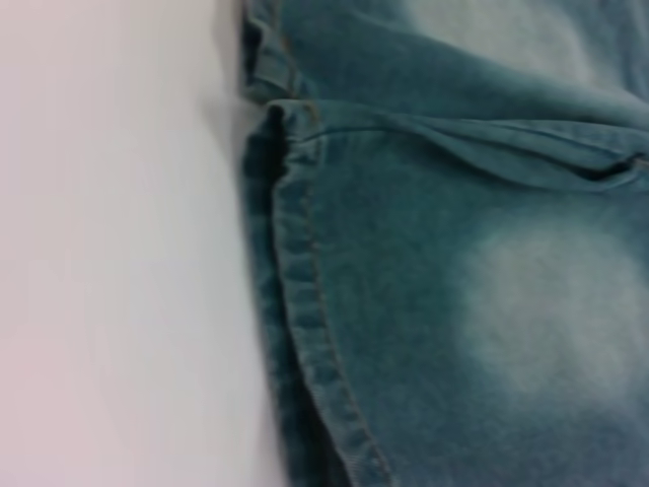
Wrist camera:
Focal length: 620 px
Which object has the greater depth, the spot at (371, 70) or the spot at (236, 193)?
the spot at (371, 70)
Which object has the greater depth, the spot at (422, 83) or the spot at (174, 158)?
the spot at (422, 83)
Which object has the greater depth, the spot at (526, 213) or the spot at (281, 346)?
the spot at (526, 213)
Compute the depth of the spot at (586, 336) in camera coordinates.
0.32m
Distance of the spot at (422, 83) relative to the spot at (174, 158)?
0.13m
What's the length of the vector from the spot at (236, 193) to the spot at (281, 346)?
0.06m
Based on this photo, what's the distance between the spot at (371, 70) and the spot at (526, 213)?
0.11m
